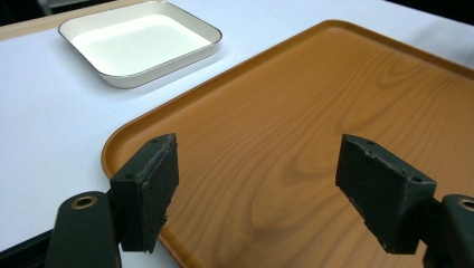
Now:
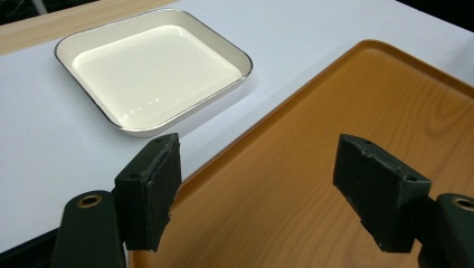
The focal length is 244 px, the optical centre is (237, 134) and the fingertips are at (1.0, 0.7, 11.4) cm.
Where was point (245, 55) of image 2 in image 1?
[215, 29]
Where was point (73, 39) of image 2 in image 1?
[74, 22]
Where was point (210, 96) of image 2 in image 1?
[183, 56]
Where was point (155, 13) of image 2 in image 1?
[145, 5]
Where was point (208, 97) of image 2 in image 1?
[181, 56]
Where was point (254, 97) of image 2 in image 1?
[224, 62]
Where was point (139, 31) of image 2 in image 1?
[130, 19]
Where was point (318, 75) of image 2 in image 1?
[279, 43]
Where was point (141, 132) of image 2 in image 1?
[121, 78]
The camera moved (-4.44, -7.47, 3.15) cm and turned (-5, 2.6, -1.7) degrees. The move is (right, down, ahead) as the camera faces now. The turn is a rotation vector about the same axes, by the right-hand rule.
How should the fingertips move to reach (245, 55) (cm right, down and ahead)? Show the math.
Same point in image 1: (215, 29)
Lens distortion: small
With the camera's turn undone = (215, 29) rotated by (5, -2.6, 1.7) degrees = (206, 1)
Shift in y = 1 − 55 = -54 px
Pixels from centre = 1 − 134 = -133 px
Depth = (focal length × move down − pixels from centre × move ahead) ÷ shift = (244 × (-7.47) − (-133) × 3.15) ÷ (-54) = (-1822.68 − (-418.95)) ÷ (-54) = -1403.73 ÷ (-54) = 26.0 cm
Right of the camera = (x − centre x) × depth ÷ focal length = (245 − 237) × 26.0 ÷ 244 = 0.9 cm
Down from the camera = (y − centre y) × depth ÷ focal length = (55 − 134) × 26.0 ÷ 244 = -8.4 cm
Offset = (right, down, depth) − fingertips = (0.9, -8.4, 26.0) − (1.0, 0.7, 11.4) = (-0.1, -9.1, 14.6) cm
Is that point where the fingertips would close? no
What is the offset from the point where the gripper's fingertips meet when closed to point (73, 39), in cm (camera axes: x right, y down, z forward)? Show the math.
Same point in image 1: (74, 22)
Lens distortion: small
With the camera's turn undone = (74, 22) rotated by (5, -2.6, 1.7) degrees = (53, -15)
Shift in y = -15 − 39 = -54 px
Pixels from centre = -15 − 134 = -149 px
Depth = (focal length × move down − pixels from centre × move ahead) ÷ shift = (244 × (-7.47) − (-149) × 3.15) ÷ (-54) = (-1822.68 − (-469.35)) ÷ (-54) = -1353.33 ÷ (-54) = 25.1 cm
Right of the camera ≈ -17.1 cm
Down from the camera ≈ -9.8 cm
Offset = (right, down, depth) − fingertips = (-17.1, -9.8, 25.1) − (1.0, 0.7, 11.4) = (-18.1, -10.5, 13.7) cm
Is that point where the fingertips would close? no
